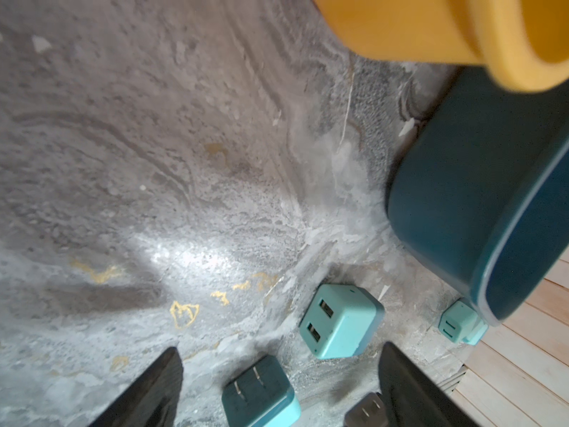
Prompt: If the teal plug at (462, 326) were pushed sideways toward the image's nearest edge, would it go right or left?
Response: right

Prompt: To get rid of the teal plug with a single half-width crop, which side should I cut away, right or left?
Response: right

Prompt: Splitting the image down the middle and listing items per half, on which half's list, left or right, does the yellow bin at (398, 27) not appear?
Response: left

